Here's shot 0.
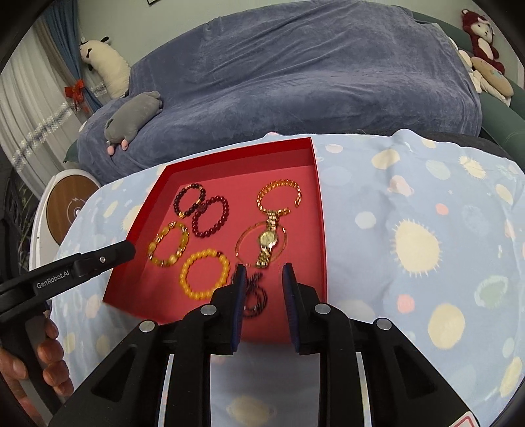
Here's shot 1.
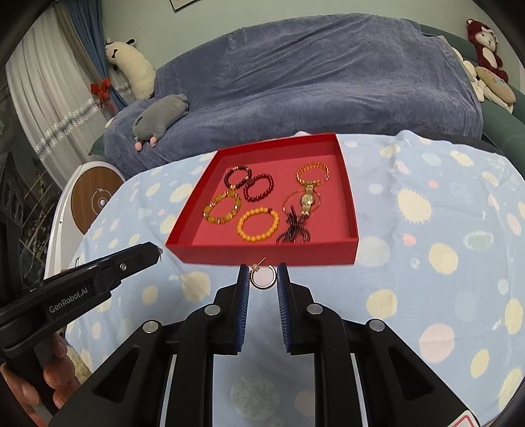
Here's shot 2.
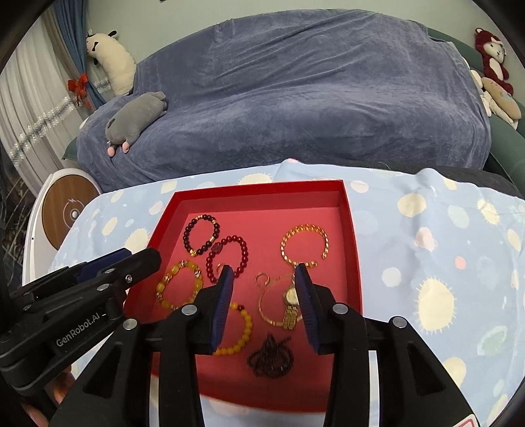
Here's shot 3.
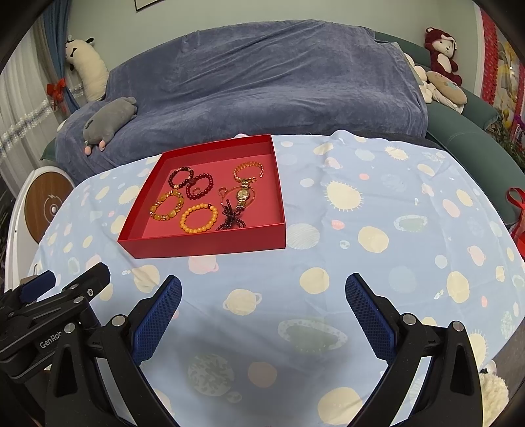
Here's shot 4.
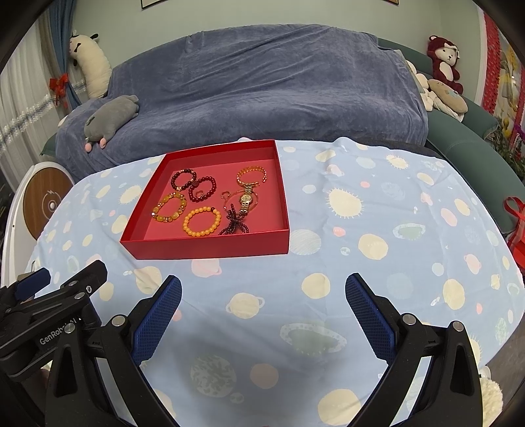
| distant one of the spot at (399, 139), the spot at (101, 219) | spot at (399, 139) |
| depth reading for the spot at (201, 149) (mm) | 400 |
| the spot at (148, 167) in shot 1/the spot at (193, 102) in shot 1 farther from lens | spot at (193, 102) in shot 1 |
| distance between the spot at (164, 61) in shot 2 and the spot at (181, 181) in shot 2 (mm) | 1262 |
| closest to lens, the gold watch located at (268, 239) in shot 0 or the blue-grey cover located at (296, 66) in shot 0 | gold watch |
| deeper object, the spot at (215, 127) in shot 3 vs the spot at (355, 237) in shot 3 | spot at (215, 127) in shot 3 |
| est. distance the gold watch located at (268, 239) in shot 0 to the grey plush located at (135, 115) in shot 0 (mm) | 1160 |
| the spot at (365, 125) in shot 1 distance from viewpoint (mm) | 723 |
